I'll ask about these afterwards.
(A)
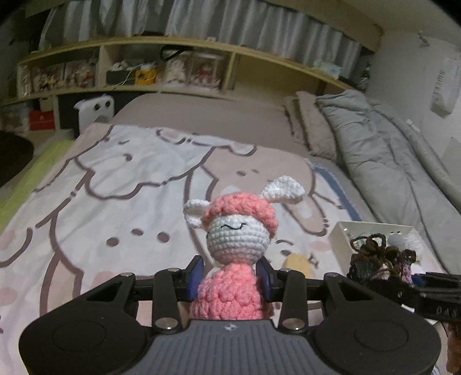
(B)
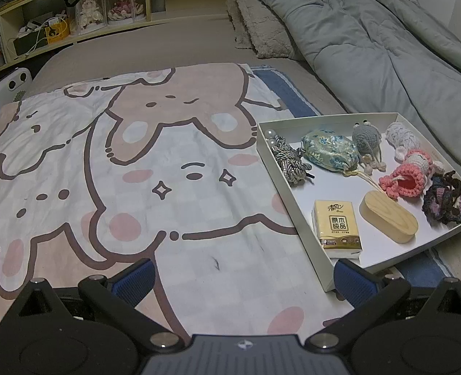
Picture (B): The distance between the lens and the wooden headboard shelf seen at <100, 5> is 926 millimeters.
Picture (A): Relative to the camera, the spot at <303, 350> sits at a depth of 48 millimeters.
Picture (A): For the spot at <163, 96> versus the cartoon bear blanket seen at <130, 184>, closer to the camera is the cartoon bear blanket seen at <130, 184>.
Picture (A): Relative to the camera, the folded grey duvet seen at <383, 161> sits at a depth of 635 millimeters.
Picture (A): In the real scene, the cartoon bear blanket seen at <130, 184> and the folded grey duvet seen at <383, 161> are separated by 817 millimeters, point to point.
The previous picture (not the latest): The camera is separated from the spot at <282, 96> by 1253 millimeters.
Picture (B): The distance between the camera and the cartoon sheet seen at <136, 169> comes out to 414 millimeters.
